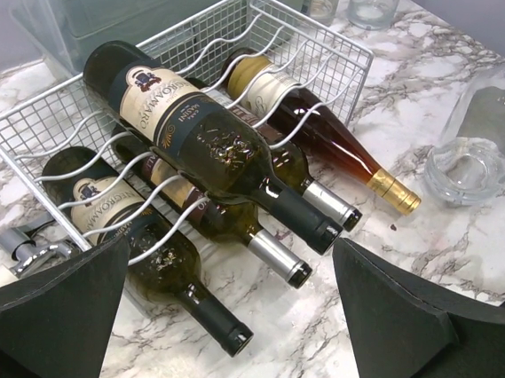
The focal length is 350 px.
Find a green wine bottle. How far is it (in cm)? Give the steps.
Position in the image: (224, 157)
Endpoints: (189, 178), (235, 117)
Size in pixels = √((235 - 189)² + (178 - 117)²) = 76 px
Physical size ≈ 6.7 cm
Distance = focal length × physical size / size in pixels = 350 × 6.7 / 76 = 30.9 cm
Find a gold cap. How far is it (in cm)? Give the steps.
Position in the image: (382, 184)
Endpoints: (373, 176), (415, 208)
Size in pixels = √((415 - 373)² + (208 - 176)²) = 53 px
Physical size ≈ 6.3 cm
Distance = focal length × physical size / size in pixels = 350 × 6.3 / 53 = 41.6 cm
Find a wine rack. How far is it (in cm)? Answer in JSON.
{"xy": [265, 20], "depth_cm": 48.6}
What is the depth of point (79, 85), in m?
0.36
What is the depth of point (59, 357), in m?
0.10
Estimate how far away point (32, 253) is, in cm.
39.1
